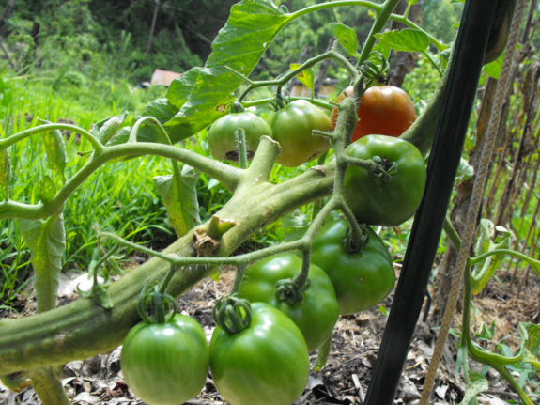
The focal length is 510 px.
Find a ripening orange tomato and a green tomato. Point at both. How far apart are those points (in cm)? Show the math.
Ripening orange tomato: pixel (380, 112), depth: about 43.2 cm
Green tomato: pixel (301, 312), depth: about 30.7 cm
Offset in the image plane: about 16.1 cm
Depth offset = 43.2 - 30.7 = 12.5 cm
Distance = sqrt(offset in the image plane^2 + depth offset^2) = sqrt(16.1^2 + 12.5^2) = 20.4 cm
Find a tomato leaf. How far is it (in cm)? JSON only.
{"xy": [45, 256], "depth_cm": 37.9}
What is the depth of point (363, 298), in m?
0.339
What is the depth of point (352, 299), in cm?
33.9
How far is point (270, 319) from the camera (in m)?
0.283
